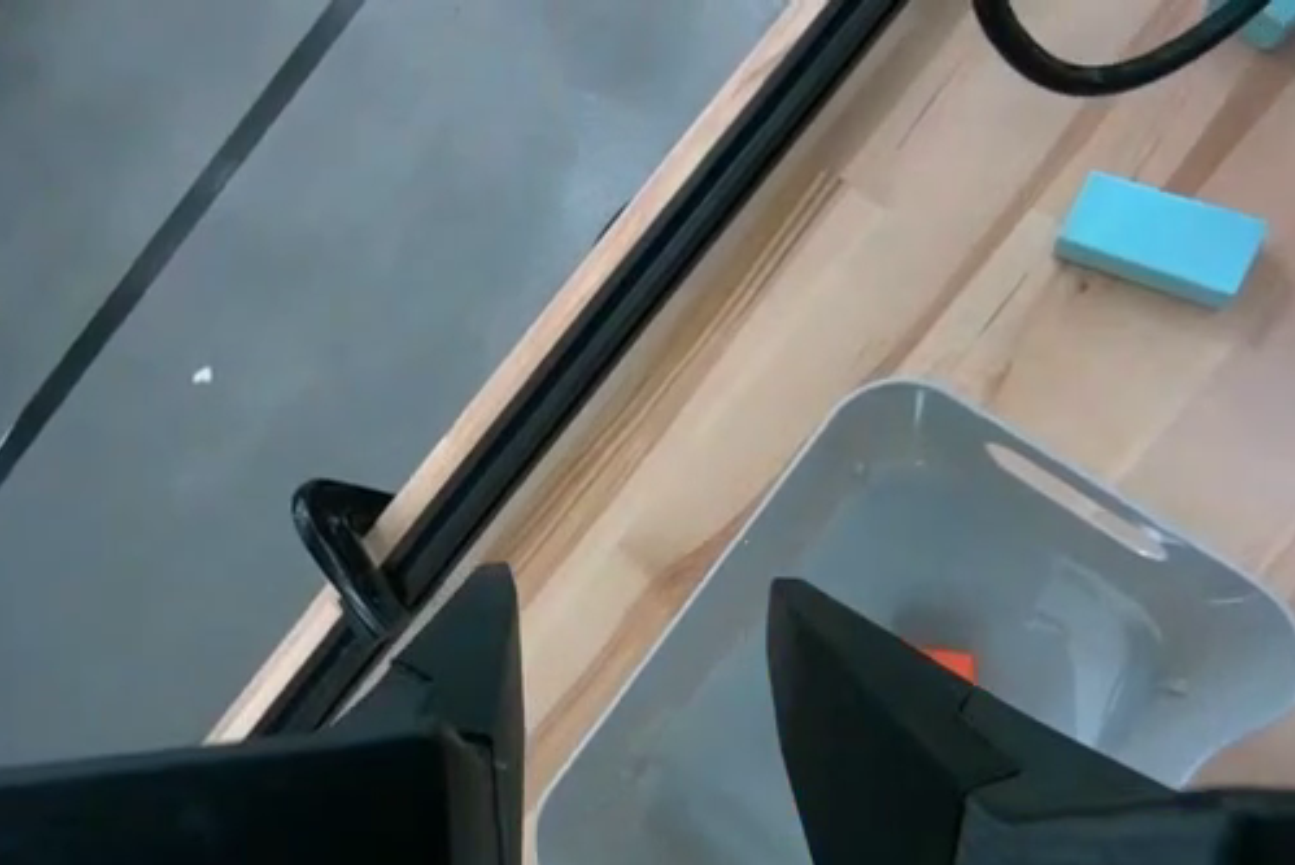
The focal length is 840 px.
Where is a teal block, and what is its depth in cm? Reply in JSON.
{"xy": [1171, 242], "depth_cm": 29.4}
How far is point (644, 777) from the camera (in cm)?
32.9
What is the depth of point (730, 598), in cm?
29.7
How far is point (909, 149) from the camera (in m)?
0.343
